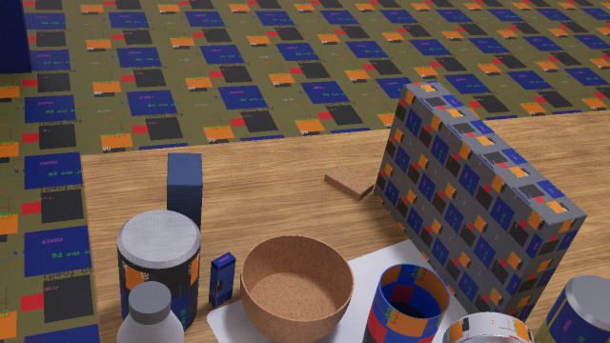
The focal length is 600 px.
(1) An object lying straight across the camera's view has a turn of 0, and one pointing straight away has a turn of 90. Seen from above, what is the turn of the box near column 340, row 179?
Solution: 38 degrees.
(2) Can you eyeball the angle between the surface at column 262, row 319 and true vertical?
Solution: 5 degrees.
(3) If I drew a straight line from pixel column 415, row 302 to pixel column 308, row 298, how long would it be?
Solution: 0.117 m.
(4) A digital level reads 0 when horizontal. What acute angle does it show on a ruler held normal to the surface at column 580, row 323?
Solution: 1 degree.
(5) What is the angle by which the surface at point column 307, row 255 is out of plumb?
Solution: 10 degrees.
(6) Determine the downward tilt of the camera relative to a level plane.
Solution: 38 degrees.
